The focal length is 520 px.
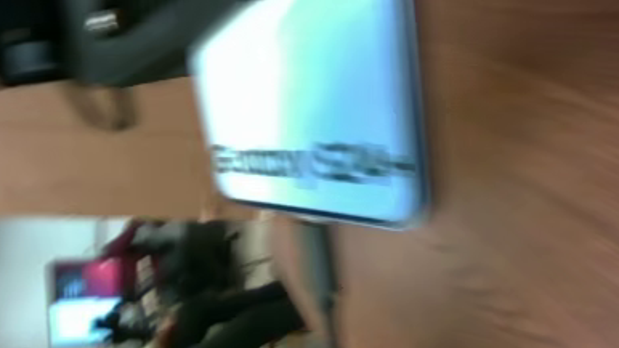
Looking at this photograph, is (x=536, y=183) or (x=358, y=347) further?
(x=358, y=347)

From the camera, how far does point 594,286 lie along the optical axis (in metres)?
0.336

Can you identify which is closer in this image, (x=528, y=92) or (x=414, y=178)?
(x=414, y=178)

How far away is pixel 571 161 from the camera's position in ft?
1.167

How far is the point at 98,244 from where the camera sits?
11.707 feet

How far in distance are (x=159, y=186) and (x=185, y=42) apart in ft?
2.487

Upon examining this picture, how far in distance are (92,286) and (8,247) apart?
684mm

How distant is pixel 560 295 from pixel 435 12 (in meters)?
0.277

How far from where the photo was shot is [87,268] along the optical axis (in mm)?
3309

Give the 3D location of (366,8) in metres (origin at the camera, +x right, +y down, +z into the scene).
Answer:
(0.011, -0.032, 0.105)

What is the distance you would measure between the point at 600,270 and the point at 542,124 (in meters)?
0.108

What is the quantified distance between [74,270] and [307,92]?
3587mm

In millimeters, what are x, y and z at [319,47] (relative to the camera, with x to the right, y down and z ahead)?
(2, -27, 116)

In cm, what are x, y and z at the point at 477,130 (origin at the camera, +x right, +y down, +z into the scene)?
(13.8, -3.5, 44.2)

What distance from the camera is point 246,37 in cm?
13.4

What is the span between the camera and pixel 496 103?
42.2 centimetres

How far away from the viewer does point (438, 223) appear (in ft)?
1.590

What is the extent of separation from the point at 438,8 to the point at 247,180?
403mm

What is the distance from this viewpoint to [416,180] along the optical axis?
10.5cm

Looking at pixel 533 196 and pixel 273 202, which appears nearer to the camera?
pixel 273 202

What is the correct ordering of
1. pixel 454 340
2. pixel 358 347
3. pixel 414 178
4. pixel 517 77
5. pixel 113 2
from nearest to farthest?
pixel 414 178
pixel 113 2
pixel 517 77
pixel 454 340
pixel 358 347

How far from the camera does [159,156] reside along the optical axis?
0.852 metres

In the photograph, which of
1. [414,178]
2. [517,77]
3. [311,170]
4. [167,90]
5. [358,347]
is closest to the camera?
[414,178]
